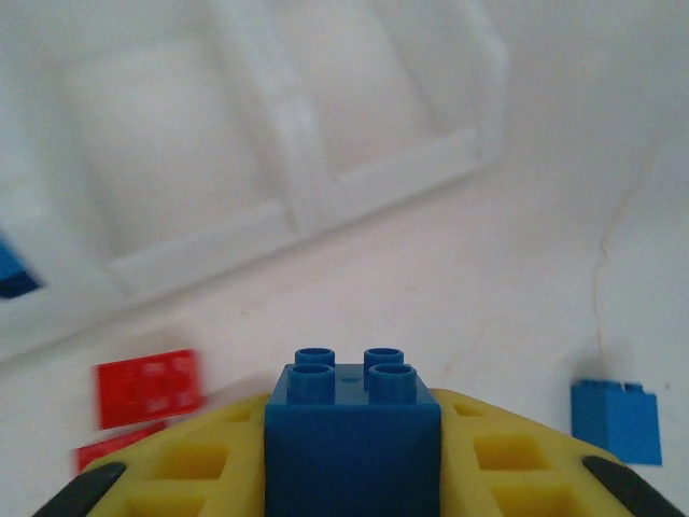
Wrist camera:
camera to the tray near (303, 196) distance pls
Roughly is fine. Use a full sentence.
From where the picture was taken, the tray near (303, 196) is about 22 centimetres away.
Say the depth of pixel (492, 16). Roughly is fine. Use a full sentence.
Pixel (492, 16) appears at a camera distance of 32 centimetres.
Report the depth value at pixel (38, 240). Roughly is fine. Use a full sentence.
The depth of pixel (38, 240) is 18 centimetres.
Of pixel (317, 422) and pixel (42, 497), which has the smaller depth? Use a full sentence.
When pixel (317, 422) and pixel (42, 497) are compared by distance to the camera, the closer is pixel (317, 422).
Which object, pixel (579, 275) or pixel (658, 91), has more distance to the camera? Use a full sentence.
Measured from the camera, the farther of pixel (579, 275) and pixel (658, 91) is pixel (658, 91).
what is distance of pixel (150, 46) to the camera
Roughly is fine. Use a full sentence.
Pixel (150, 46) sits 27 centimetres from the camera.
